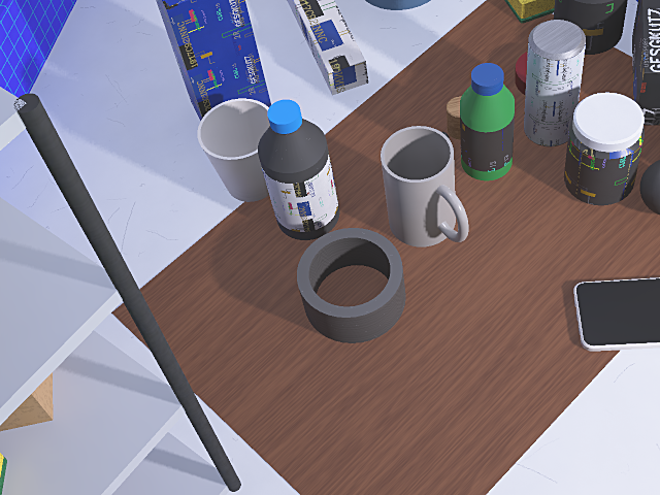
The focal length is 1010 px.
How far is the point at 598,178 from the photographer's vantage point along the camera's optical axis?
958mm

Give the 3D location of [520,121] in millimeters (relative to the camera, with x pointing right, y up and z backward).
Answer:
(202, 134, -1072)

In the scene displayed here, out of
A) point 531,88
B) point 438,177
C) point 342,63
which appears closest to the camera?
point 438,177

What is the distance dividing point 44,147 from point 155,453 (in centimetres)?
46.2

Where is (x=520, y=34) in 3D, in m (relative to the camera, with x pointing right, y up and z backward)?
(0.215, 0.241, -1.143)

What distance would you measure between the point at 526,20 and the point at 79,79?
1.717 ft

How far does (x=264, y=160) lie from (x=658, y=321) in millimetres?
387

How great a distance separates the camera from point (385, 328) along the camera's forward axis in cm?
94.1

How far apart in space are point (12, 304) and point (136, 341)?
37.1cm

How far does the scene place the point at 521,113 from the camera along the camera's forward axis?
107.7 cm

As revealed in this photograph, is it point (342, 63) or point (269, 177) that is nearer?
point (269, 177)

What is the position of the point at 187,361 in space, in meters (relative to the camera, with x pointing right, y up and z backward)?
(-0.135, -0.108, -0.956)

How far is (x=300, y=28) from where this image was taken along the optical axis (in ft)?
3.902

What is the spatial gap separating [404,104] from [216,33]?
0.758 feet

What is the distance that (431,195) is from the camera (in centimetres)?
93.0

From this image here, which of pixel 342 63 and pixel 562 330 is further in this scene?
pixel 342 63

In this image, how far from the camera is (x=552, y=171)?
3.376 ft

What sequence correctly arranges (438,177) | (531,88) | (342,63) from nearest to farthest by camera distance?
(438,177), (531,88), (342,63)

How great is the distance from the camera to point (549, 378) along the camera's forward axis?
901mm

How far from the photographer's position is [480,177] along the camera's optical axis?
3.382ft

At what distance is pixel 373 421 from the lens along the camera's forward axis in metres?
0.899

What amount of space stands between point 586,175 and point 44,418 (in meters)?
0.541
